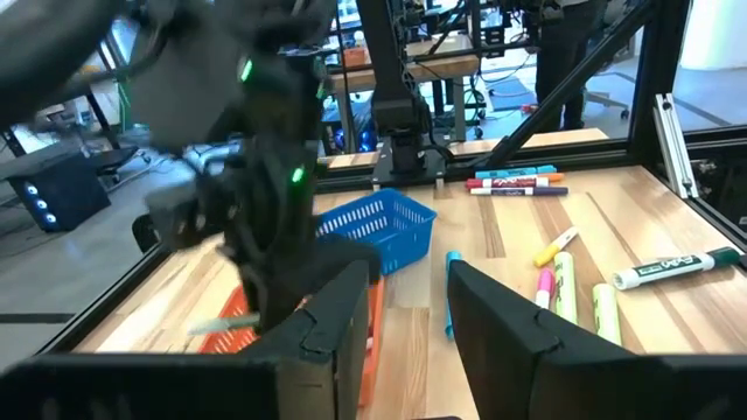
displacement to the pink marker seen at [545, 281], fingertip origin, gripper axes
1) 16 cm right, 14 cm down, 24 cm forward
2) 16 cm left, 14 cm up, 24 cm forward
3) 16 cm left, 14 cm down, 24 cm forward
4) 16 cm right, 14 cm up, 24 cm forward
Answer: 1) 16 cm right, 14 cm down, 24 cm forward
